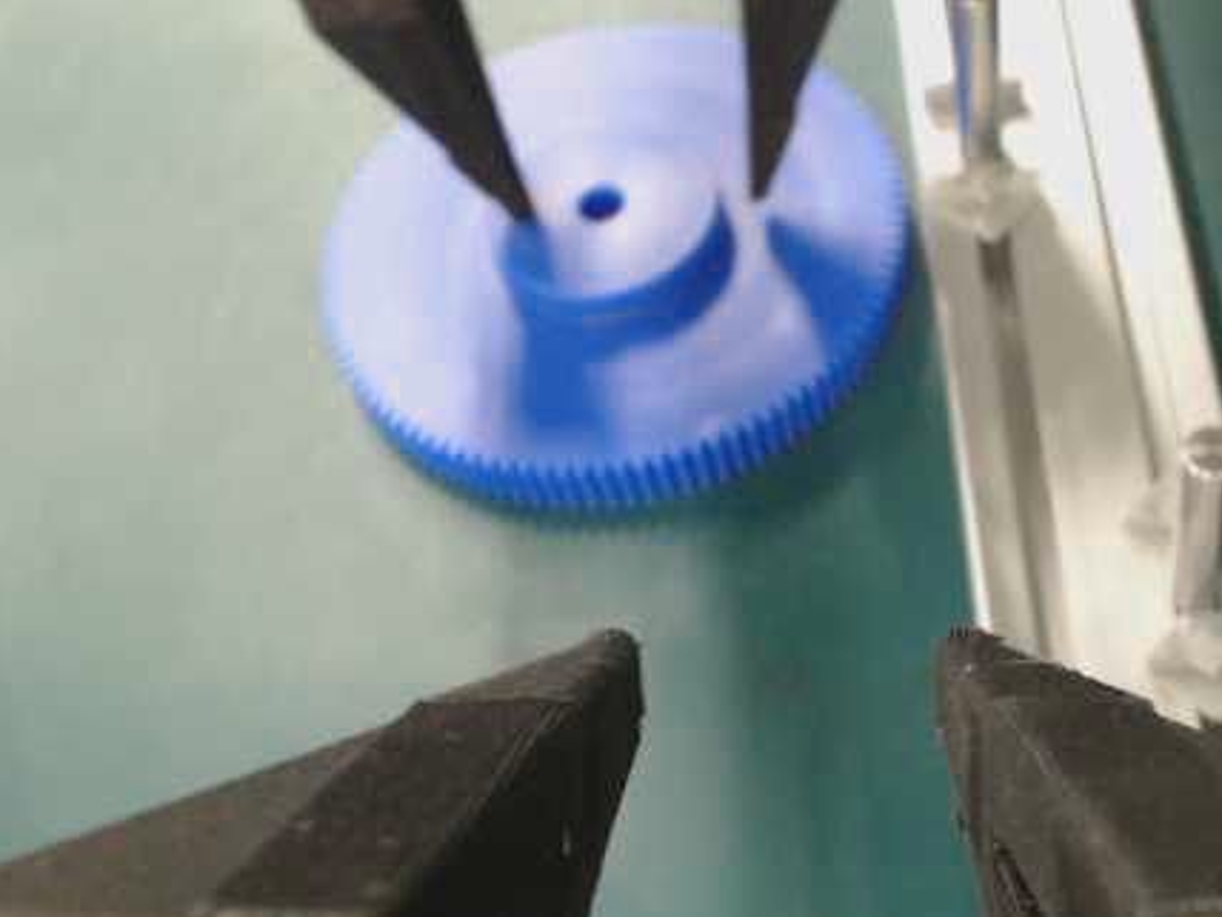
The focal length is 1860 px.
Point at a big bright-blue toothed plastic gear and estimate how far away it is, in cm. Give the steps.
Pixel: (612, 355)
Endpoints: (339, 354), (901, 179)
Size in pixels = √((901 − 339)² + (354 − 179)²) = 589 px
True size ≈ 14.1 cm
Distance from the camera = focal length × true size / size in pixels = 1860 × 14.1 / 589 = 44.5 cm
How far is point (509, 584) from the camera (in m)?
0.426
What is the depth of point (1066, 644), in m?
0.382
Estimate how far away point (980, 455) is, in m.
0.411
